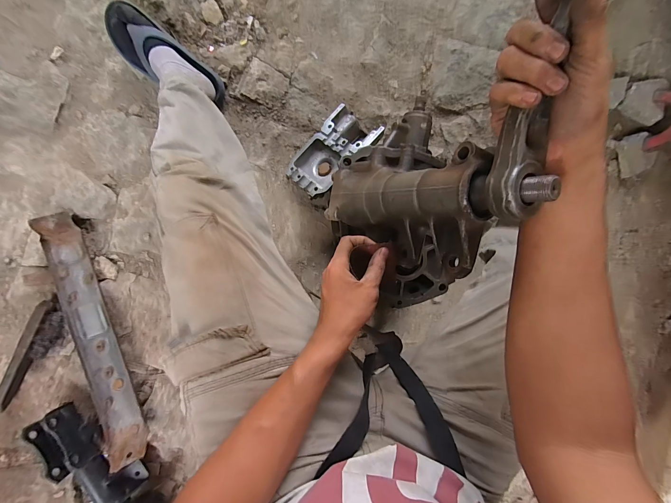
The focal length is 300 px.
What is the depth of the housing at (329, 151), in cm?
69.3
